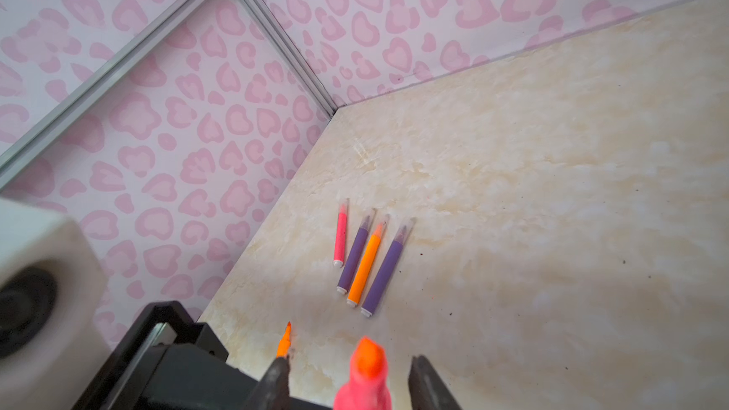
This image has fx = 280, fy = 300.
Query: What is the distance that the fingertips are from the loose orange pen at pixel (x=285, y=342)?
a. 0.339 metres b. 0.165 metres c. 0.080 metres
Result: a.
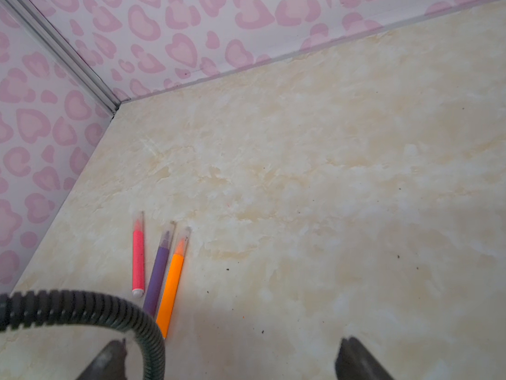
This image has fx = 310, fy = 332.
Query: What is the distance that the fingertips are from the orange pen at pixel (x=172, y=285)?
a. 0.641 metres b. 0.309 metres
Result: b.
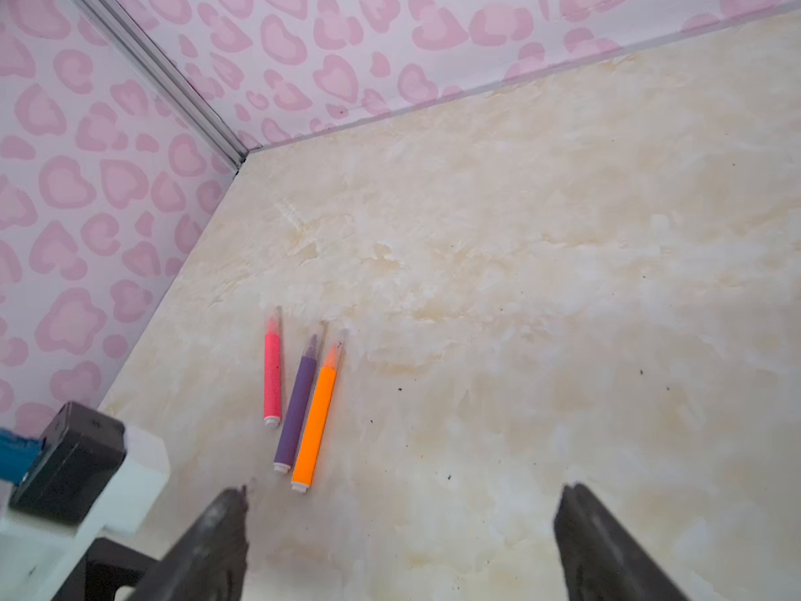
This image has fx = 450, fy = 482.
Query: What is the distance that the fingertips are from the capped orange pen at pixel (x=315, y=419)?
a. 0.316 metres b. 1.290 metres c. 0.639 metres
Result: a.
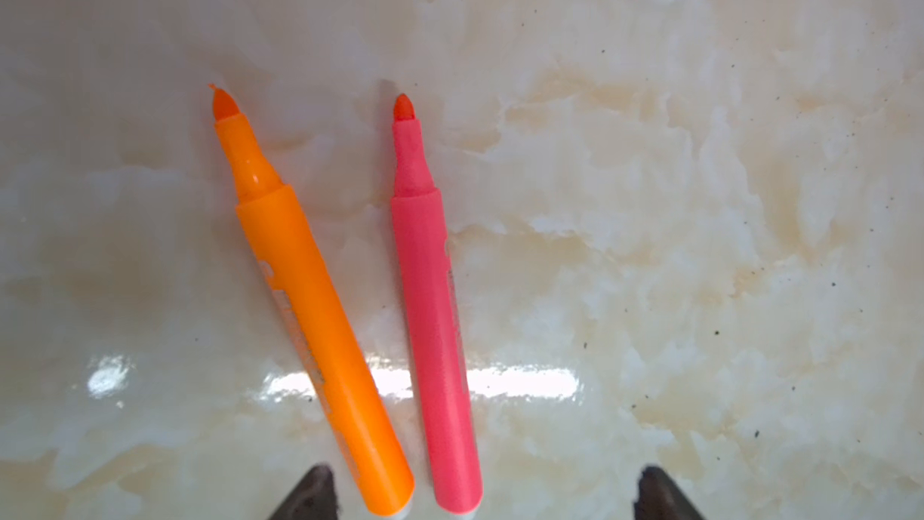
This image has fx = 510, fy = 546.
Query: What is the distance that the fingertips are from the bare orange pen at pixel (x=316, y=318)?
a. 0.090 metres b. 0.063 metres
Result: b.
